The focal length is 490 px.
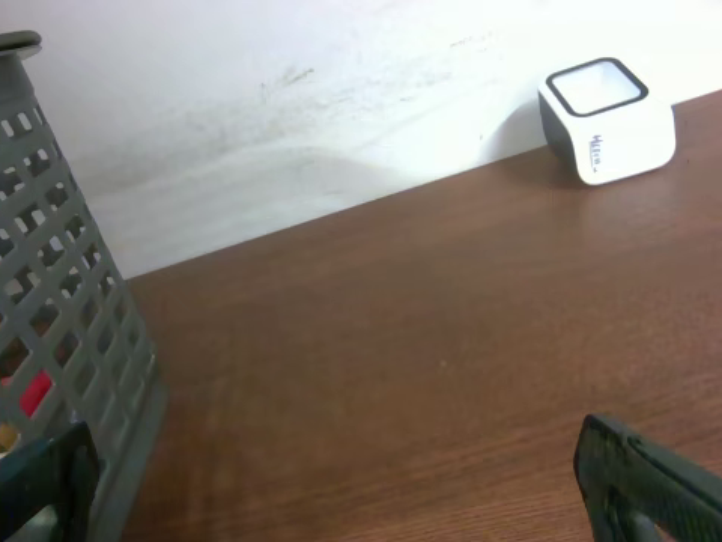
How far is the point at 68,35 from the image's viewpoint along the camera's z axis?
0.520 m

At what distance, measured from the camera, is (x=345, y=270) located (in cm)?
49.9

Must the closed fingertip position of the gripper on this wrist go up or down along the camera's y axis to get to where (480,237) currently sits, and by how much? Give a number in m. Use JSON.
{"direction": "up", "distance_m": 0.067}

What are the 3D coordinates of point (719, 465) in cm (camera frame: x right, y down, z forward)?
(17.0, 9.3, 23.7)

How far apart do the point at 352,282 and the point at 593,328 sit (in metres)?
0.219

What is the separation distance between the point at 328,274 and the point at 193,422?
0.646ft

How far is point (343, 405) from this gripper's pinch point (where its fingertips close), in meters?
0.252

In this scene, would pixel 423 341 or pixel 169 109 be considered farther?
pixel 169 109

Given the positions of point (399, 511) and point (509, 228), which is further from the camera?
point (509, 228)

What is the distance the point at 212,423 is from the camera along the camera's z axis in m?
0.362

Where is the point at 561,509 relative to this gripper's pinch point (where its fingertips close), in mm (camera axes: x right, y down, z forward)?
(102, 82, 145)

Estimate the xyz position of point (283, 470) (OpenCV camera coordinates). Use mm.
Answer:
(-49, 126, 306)

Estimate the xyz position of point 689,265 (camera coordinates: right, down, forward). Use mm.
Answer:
(236, -4, 358)

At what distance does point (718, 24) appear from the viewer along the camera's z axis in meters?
0.548

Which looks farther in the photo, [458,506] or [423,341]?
[423,341]

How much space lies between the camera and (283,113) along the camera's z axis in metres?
0.577

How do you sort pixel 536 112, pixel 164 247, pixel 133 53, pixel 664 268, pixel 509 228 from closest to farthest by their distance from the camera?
pixel 664 268
pixel 509 228
pixel 133 53
pixel 536 112
pixel 164 247

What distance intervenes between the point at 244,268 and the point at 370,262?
0.165m

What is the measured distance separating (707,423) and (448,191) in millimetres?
377

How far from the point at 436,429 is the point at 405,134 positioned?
1.306 feet

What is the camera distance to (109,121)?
1.864 feet

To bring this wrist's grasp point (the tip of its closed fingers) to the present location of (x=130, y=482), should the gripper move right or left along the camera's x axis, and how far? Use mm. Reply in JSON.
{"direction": "left", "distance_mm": 149}

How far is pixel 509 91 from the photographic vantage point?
578mm

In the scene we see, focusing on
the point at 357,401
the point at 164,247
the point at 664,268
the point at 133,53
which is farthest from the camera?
the point at 164,247

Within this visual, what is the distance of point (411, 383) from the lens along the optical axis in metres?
0.340

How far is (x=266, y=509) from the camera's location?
285 mm

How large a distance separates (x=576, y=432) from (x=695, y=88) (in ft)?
1.689
